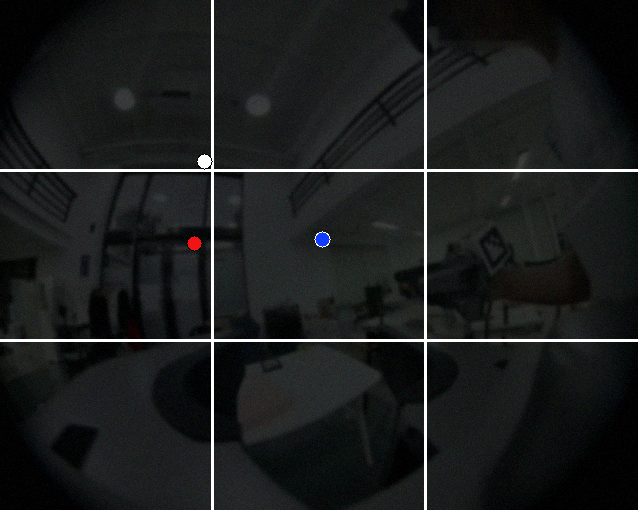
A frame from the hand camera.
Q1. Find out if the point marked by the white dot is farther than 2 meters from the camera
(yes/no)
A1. yes

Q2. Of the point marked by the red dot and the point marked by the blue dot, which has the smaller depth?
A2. point marked by the red dot

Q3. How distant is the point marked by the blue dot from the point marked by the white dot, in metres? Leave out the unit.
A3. 3.94

